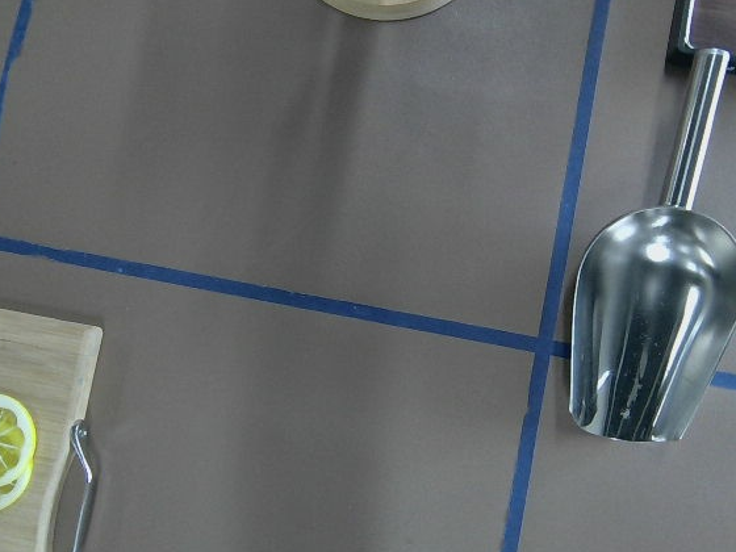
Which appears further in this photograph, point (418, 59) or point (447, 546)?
point (418, 59)

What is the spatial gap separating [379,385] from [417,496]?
7.4 cm

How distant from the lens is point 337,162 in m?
0.413

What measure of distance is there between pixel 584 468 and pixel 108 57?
426 mm

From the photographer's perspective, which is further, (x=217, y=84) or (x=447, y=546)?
(x=217, y=84)

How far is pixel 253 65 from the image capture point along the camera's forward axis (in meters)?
0.423

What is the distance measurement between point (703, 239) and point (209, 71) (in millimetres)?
336

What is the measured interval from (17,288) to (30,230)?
0.133 ft

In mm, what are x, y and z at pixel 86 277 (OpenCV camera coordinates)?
(-192, 1, 418)

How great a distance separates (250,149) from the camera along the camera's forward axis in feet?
1.371

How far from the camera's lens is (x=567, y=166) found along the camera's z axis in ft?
1.322

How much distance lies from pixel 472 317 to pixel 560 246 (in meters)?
0.075

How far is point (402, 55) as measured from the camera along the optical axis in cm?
41.6

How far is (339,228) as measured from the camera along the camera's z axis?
409 millimetres

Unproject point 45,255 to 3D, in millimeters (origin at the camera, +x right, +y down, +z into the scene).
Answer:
(-221, -14, 421)

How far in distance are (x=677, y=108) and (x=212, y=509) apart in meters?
0.406

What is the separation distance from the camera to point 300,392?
15.84 inches

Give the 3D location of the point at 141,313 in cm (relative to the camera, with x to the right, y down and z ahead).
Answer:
(-15.3, 2.5, 41.3)

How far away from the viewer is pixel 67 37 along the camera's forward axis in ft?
1.421

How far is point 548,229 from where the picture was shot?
40.0 cm
